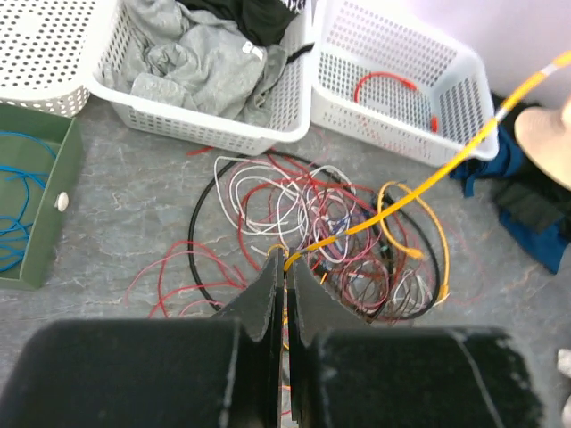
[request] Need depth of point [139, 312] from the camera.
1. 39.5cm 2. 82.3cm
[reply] 1
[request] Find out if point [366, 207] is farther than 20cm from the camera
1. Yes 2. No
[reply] 1
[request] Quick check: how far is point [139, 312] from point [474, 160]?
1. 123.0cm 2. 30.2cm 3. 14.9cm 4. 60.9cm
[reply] 4
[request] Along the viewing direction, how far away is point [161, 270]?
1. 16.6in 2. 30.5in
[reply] 1
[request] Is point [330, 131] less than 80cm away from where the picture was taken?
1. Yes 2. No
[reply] 1
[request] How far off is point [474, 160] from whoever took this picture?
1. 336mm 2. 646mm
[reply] 2
